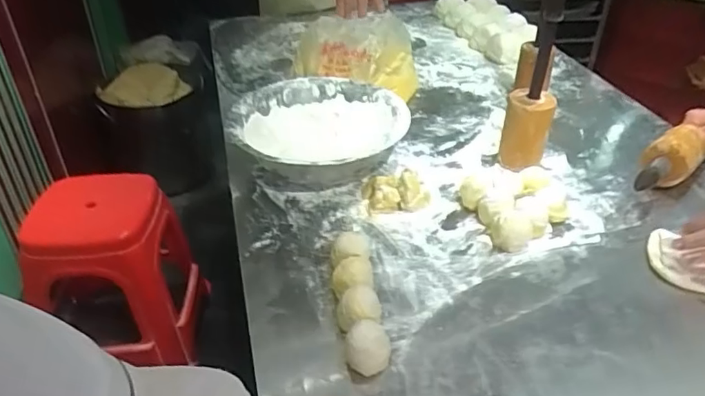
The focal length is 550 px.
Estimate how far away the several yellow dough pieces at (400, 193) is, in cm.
80.1
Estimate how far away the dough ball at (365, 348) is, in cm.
56.8
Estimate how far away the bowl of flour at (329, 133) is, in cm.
89.7
